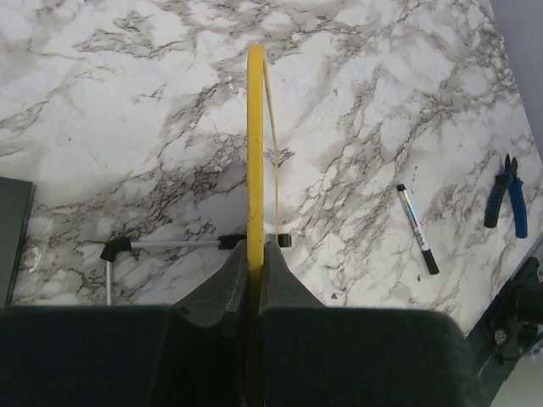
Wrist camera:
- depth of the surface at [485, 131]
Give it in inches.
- approximately 22.6 inches
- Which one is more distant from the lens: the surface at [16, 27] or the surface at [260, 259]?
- the surface at [16, 27]
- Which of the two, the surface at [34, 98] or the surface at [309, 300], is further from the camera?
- the surface at [34, 98]
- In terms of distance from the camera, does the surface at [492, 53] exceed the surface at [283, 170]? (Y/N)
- Y
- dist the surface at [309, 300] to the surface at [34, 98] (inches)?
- approximately 10.9 inches
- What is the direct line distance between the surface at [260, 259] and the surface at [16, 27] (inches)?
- approximately 10.9 inches
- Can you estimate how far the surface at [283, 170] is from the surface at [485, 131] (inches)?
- approximately 16.8 inches
